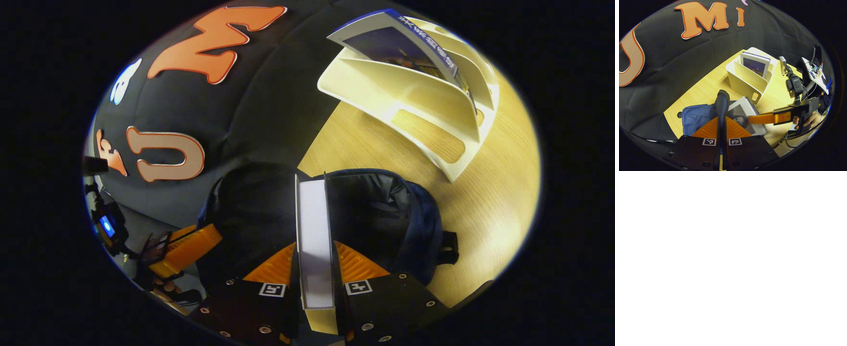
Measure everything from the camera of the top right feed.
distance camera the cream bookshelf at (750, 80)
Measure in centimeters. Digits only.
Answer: 47.7
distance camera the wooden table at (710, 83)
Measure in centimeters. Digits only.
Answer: 56.7
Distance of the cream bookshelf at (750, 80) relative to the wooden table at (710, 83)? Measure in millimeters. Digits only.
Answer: 303
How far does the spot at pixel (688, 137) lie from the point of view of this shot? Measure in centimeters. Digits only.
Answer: 5.4
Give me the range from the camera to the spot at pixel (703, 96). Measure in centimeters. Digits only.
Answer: 50.0
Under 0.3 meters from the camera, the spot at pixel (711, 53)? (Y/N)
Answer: N
